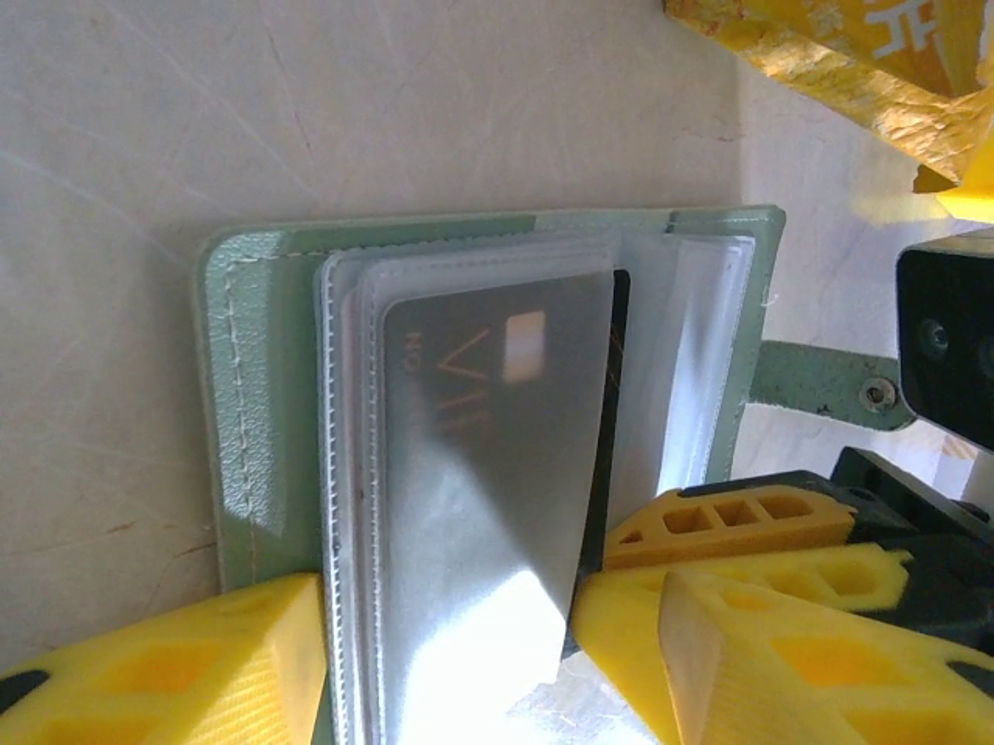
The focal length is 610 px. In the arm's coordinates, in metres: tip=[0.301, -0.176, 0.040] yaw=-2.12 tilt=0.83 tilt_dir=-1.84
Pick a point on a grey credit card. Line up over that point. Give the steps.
Grey credit card: pixel (482, 418)
Going straight down, the gripper lands at: (448, 580)
Gap right in the image ~ 0.006 m
Gap up in the image ~ 0.026 m
Image right, in the arm's axes = (cos(yaw), sin(yaw)) = (cos(-2.12), sin(-2.12)) = (-0.522, -0.853)
Image up, in the arm's axes = (-sin(yaw), cos(yaw)) = (0.853, -0.522)
Move = gap right * image right + gap up * image up = 0.006 * (-0.522, -0.853) + 0.026 * (0.853, -0.522) = (0.019, -0.019) m
Target = tip + move = (0.301, -0.176) + (0.019, -0.019) = (0.320, -0.195) m
Distance to move = sqrt(0.019**2 + (-0.019)**2) = 0.027 m
Lined up to begin with (within 0.02 m)? 0.027 >= 0.02, so no
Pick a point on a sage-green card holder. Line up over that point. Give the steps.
Sage-green card holder: pixel (258, 404)
Going straight down, the gripper lands at: (448, 580)
Gap right in the image ~ -0.025 m
Gap up in the image ~ 0.034 m
Image right, in the arm's axes = (cos(yaw), sin(yaw)) = (cos(-2.12), sin(-2.12)) = (-0.522, -0.853)
Image up, in the arm's axes = (-sin(yaw), cos(yaw)) = (0.853, -0.522)
Move = gap right * image right + gap up * image up = -0.025 * (-0.522, -0.853) + 0.034 * (0.853, -0.522) = (0.042, 0.004) m
Target = tip + move = (0.301, -0.176) + (0.042, 0.004) = (0.343, -0.172) m
Distance to move = sqrt(0.042**2 + 0.004**2) = 0.042 m
Lined up to begin with (within 0.02 m)? 0.042 >= 0.02, so no
